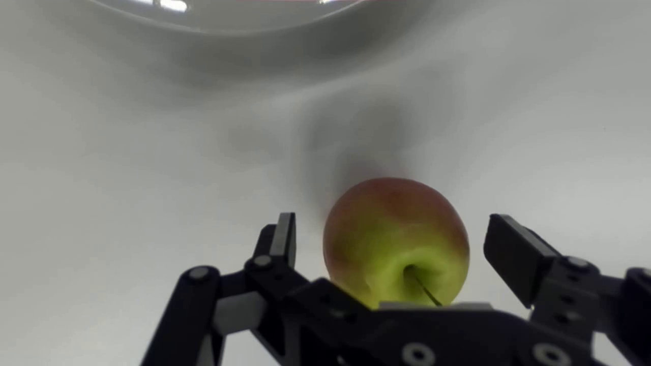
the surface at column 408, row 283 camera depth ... 6in
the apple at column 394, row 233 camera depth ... 5in
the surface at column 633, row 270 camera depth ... 4in
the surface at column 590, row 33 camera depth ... 7in
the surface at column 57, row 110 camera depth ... 6in
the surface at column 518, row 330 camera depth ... 3in
